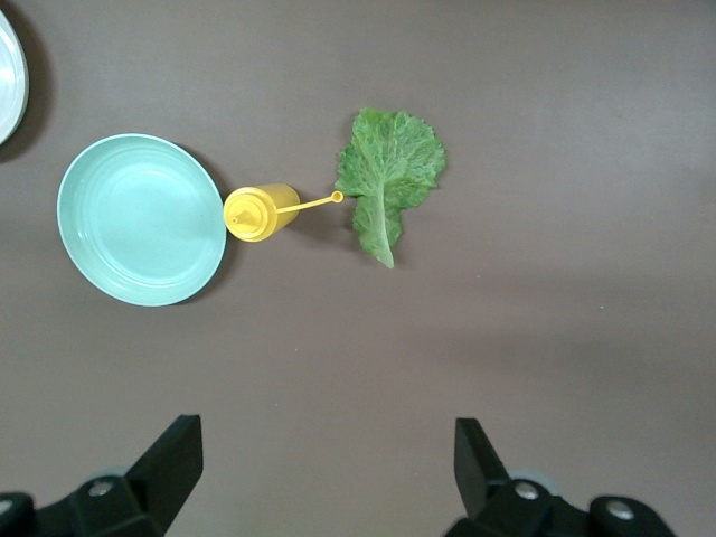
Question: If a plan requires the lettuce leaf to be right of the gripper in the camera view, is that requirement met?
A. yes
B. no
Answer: A.

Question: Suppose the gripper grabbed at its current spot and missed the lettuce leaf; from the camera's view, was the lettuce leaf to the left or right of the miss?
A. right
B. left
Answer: A.

